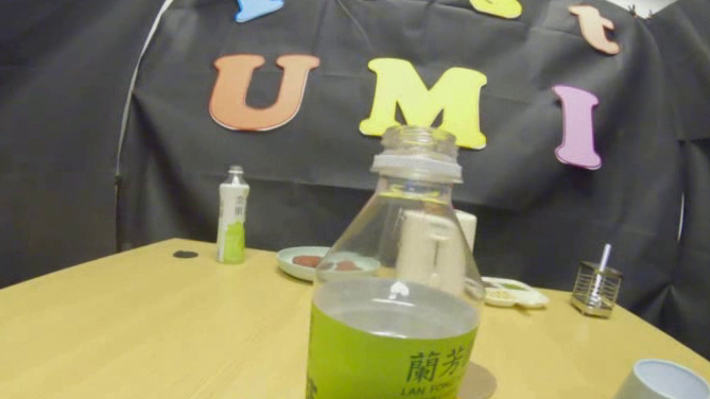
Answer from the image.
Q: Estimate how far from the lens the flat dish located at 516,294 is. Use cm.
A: 57.2
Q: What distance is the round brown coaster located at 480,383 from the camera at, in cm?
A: 25.5
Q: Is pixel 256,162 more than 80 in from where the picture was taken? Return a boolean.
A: false
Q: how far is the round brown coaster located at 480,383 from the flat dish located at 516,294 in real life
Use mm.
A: 370
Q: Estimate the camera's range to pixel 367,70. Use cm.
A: 91.8
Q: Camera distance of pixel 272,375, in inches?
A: 9.8
